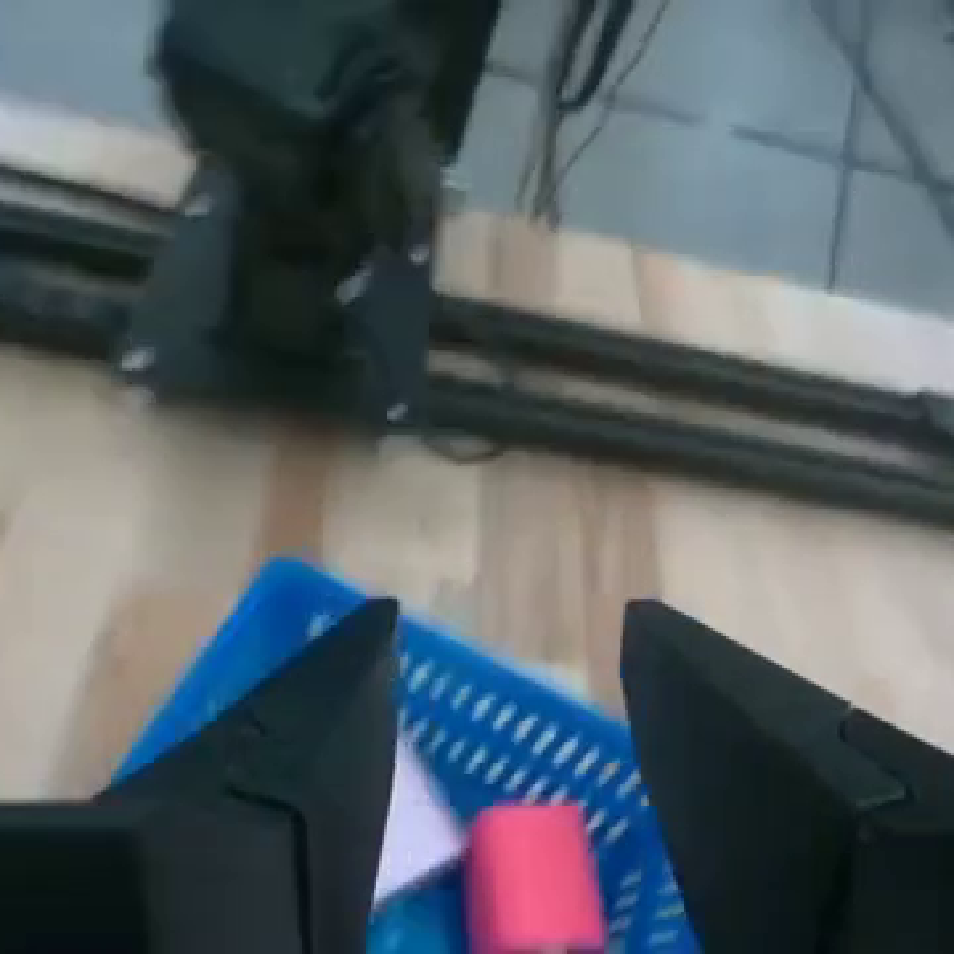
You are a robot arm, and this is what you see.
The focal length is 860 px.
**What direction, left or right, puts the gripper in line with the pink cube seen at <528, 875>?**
Right

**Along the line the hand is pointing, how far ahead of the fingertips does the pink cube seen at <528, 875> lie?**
83 mm

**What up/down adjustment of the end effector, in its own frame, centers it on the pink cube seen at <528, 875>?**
Down 124 mm

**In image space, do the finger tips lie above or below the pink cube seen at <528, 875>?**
Above

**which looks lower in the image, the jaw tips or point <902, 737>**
Point <902, 737>

